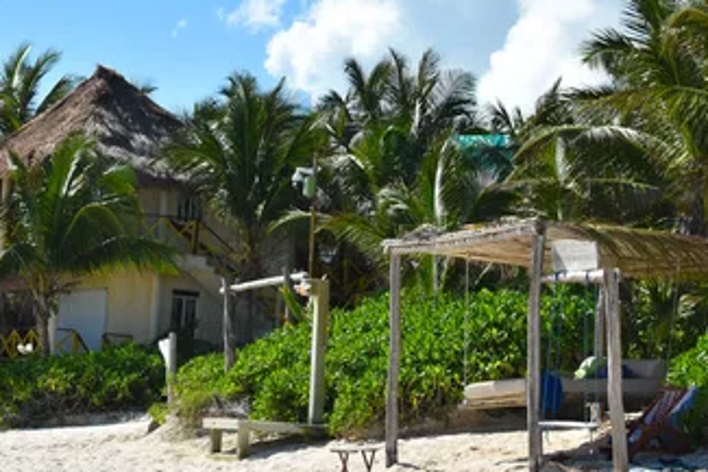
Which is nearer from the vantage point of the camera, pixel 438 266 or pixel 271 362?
pixel 271 362

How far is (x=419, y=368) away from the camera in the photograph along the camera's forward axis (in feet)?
47.1

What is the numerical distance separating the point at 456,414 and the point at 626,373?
222cm

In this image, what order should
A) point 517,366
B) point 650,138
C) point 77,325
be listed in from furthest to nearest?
point 77,325, point 650,138, point 517,366

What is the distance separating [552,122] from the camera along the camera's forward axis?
2201cm

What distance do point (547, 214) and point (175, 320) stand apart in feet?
31.3

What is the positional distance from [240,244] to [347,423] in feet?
39.5

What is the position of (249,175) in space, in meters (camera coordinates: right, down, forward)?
(-1.94, -1.14, 24.91)

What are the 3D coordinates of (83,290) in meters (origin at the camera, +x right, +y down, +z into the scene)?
(-5.49, 1.11, 26.97)

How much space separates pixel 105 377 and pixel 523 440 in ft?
28.8

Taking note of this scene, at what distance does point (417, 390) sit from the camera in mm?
14213

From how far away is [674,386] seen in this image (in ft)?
42.6

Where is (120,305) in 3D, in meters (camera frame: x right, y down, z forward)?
(-4.67, 1.40, 26.63)

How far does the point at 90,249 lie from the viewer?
2279 centimetres

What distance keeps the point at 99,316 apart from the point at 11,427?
6.56m

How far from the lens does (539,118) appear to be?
22963mm

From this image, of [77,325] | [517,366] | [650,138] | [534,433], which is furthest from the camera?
[77,325]

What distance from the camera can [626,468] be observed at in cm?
1140

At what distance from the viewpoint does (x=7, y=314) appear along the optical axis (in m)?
28.9

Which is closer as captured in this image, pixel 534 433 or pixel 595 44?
pixel 534 433

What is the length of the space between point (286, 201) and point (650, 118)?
883 cm

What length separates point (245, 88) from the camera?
25305 mm

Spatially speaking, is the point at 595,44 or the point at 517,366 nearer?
the point at 517,366
